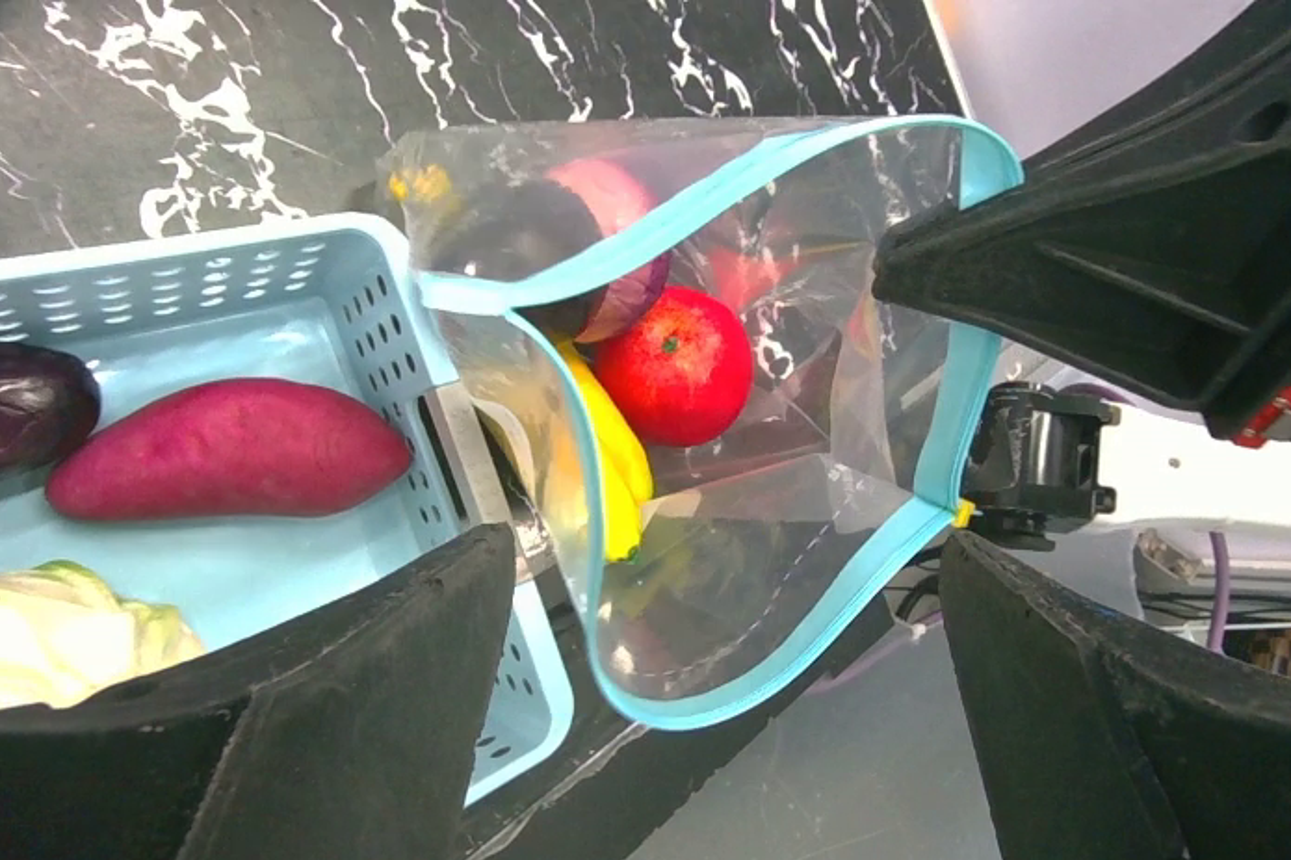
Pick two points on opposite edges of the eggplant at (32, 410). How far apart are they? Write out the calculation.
Real size ≈ 4.0 cm
Edges: (32, 346), (32, 469)
Apparent size = 469 - 346 = 123 px
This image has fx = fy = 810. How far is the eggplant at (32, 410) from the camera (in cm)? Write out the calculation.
Depth = focal length * real size / apparent size = 810 * 4.0 / 123 = 26.3 cm
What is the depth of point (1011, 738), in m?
0.112
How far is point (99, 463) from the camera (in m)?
0.269
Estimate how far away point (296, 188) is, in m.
0.340
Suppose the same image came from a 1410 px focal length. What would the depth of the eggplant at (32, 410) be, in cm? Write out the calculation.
Depth = focal length * real size / apparent size = 1410 * 4.0 / 123 = 45.9 cm
